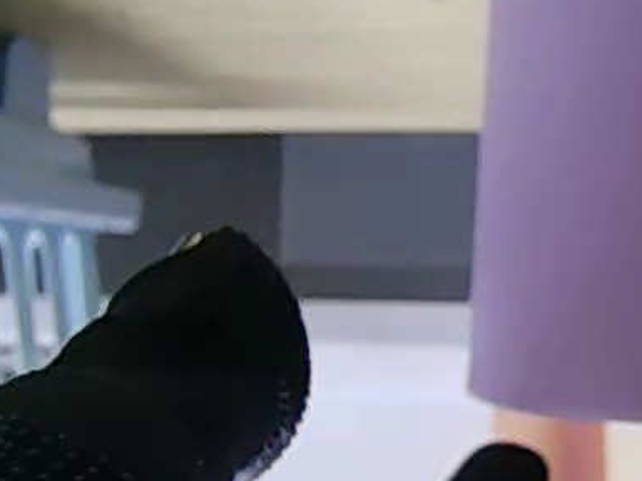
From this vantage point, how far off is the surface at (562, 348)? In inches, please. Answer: 4.9 in.
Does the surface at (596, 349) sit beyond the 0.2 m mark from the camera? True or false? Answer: False.
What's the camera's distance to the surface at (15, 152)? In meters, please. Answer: 0.335 m.
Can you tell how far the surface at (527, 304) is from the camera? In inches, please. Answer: 5.1 in.
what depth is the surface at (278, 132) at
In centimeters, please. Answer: 57.9 cm.
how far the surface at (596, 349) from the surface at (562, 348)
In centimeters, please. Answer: 0.5 cm.
